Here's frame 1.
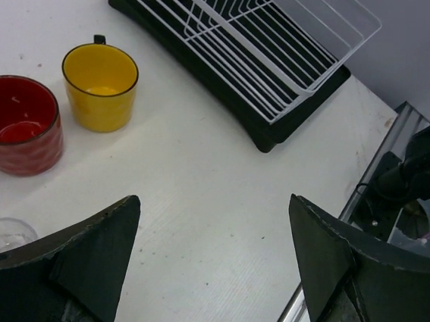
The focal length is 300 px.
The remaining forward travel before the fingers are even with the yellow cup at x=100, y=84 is 11.5 inches.
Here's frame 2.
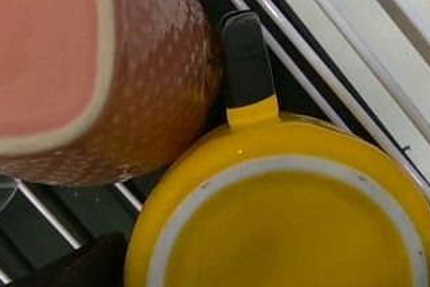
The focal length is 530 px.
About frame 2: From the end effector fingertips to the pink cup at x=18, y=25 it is 3.3 inches.
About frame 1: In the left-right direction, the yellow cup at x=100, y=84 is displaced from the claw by 6.8 inches left.
